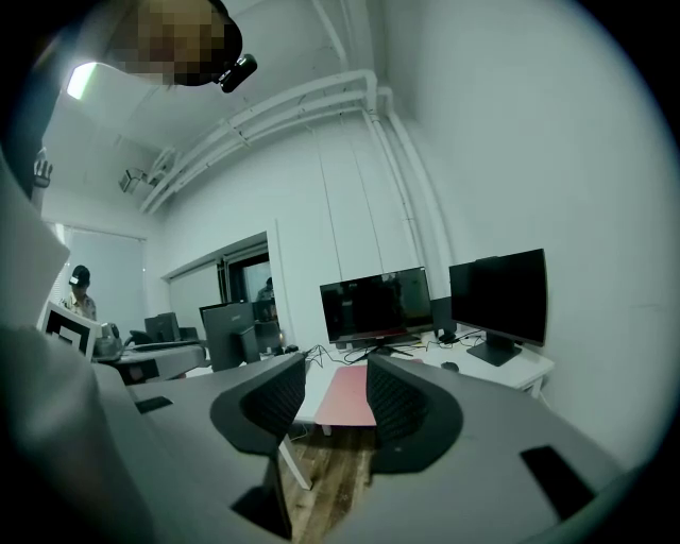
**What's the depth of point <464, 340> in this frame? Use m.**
0.748

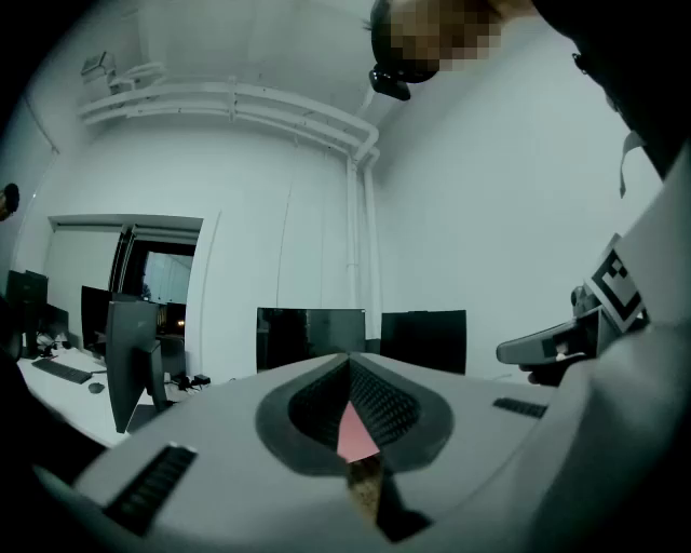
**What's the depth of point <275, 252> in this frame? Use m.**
1.065

